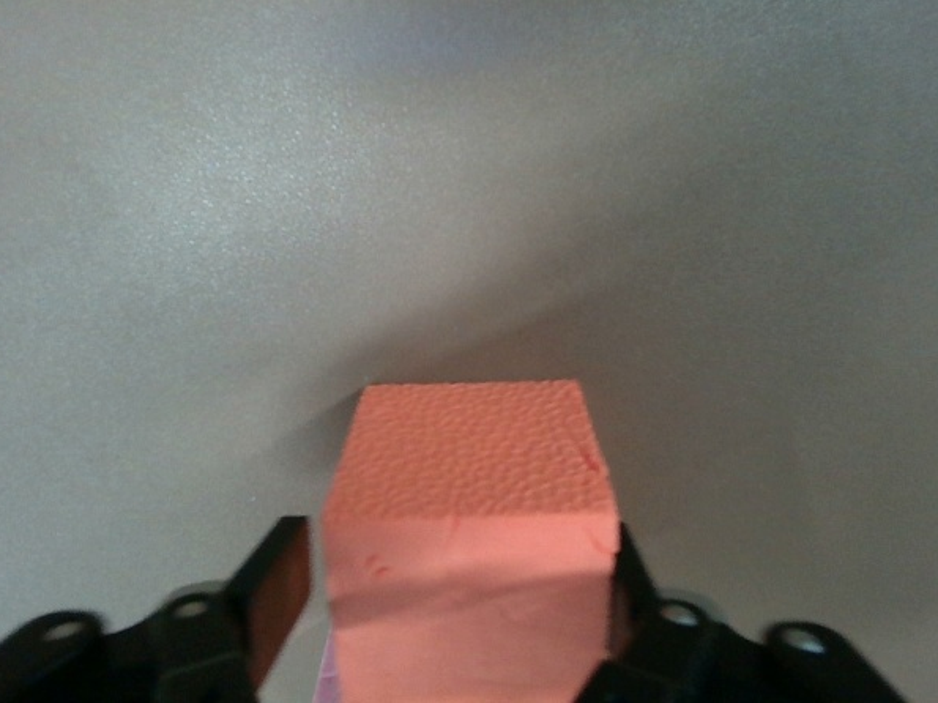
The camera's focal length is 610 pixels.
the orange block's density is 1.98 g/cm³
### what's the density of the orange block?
1.98 g/cm³

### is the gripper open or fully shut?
it's open, with its fingers apart.

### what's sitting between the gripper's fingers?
an orange foam-like block is between them.

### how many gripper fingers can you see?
two fingers

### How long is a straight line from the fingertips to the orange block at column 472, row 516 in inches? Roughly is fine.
2 in

